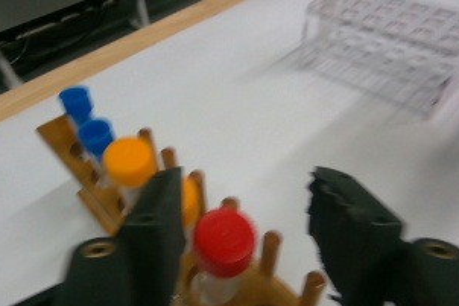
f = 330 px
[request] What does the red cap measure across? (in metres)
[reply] I'd estimate 0.018 m.
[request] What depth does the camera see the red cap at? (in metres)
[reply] About 0.104 m.
